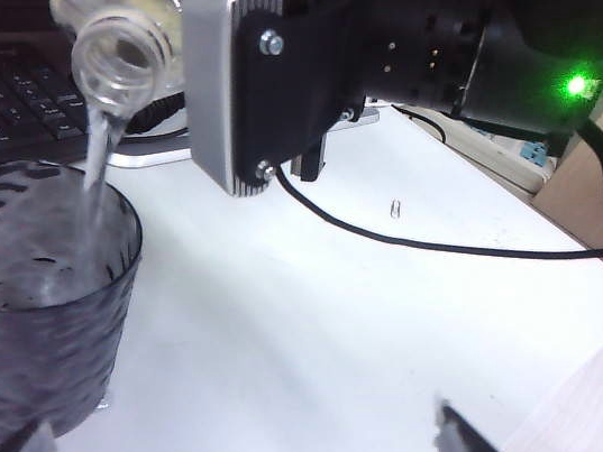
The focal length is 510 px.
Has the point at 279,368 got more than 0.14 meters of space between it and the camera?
yes
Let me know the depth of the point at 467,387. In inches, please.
12.6 inches
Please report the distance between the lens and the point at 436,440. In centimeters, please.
28.4 centimeters
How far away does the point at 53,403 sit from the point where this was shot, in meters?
0.201 meters
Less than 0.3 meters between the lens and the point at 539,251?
no
